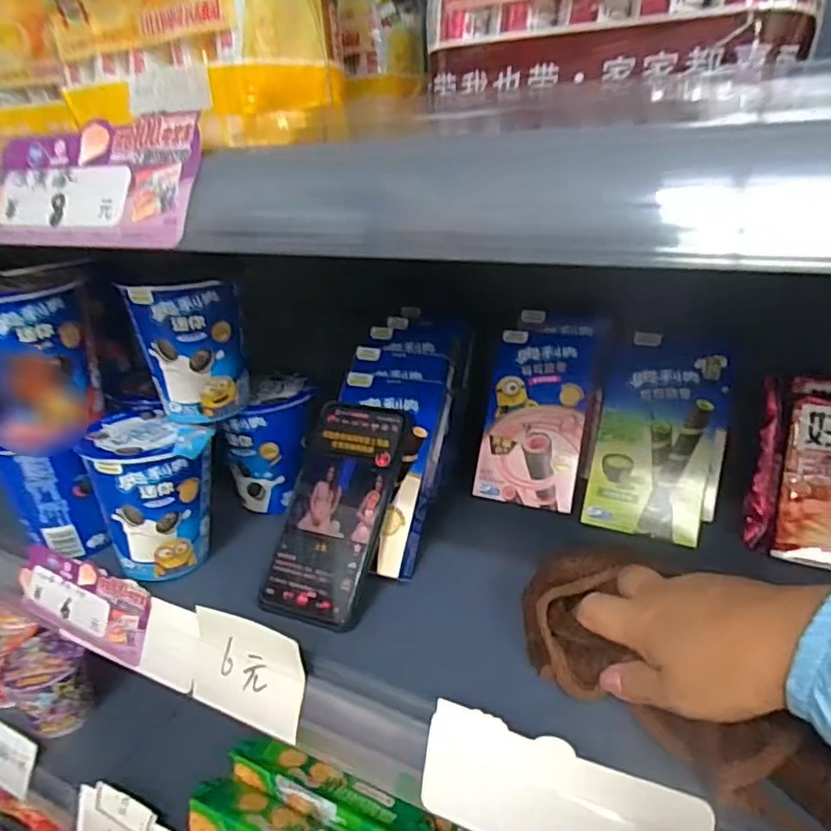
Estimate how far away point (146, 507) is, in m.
0.43
